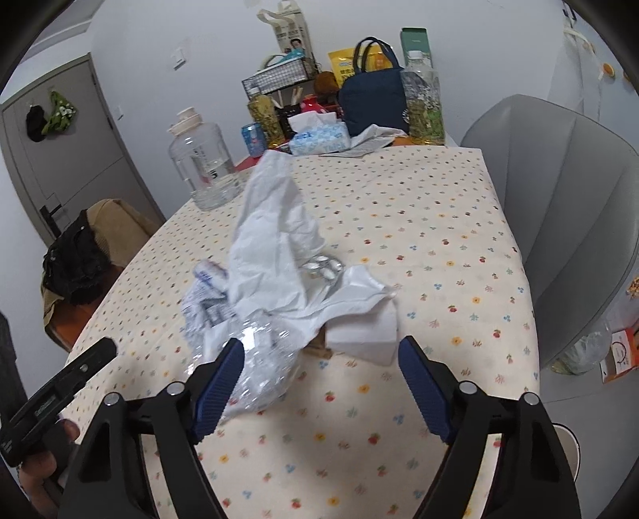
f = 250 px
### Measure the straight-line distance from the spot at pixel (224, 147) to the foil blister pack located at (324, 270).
41.7 cm

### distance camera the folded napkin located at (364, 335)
15.2 cm

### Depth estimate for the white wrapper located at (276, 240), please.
16.6 cm

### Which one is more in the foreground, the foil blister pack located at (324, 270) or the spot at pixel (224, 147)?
the foil blister pack located at (324, 270)

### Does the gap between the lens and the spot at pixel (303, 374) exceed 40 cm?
no

